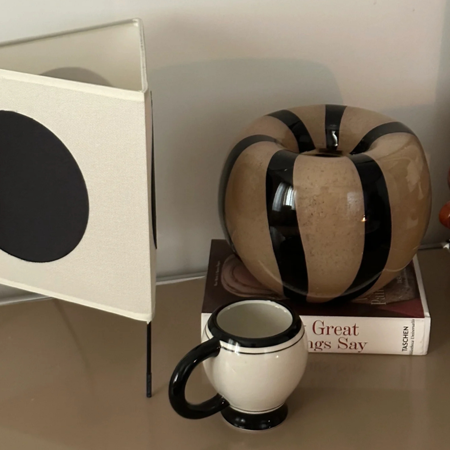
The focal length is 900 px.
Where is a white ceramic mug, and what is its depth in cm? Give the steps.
Position in the image: (245, 363)
Opposite edges: (197, 417), (293, 311)
Apparent span = √((293 - 197)² + (417 - 311)²) = 143 px
True span ≈ 11.1 cm
Distance = focal length × true span / apparent span = 900 × 11.1 / 143 = 69.9 cm
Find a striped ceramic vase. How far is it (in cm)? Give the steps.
Position in the image: (325, 200)
Opposite edges: (221, 209), (429, 191)
Apparent span = √((429 - 221)² + (209 - 191)²) = 209 px
True span ≈ 17.9 cm
Distance = focal length × true span / apparent span = 900 × 17.9 / 209 = 77.1 cm
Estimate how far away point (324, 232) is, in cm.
74.9
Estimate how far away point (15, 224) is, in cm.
75.3
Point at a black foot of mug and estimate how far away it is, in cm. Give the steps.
Position in the image: (255, 418)
Opposite edges: (223, 418), (285, 417)
Apparent span = √((285 - 223)² + (418 - 417)²) = 62 px
True span ≈ 5.0 cm
Distance = focal length × true span / apparent span = 900 × 5.0 / 62 = 72.6 cm
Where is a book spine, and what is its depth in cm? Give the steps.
Position in the image: (363, 334)
Opposite edges: (201, 327), (428, 338)
Apparent span = √((428 - 201)² + (338 - 327)²) = 227 px
True span ≈ 20.1 cm
Distance = focal length × true span / apparent span = 900 × 20.1 / 227 = 79.7 cm
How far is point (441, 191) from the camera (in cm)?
99.9
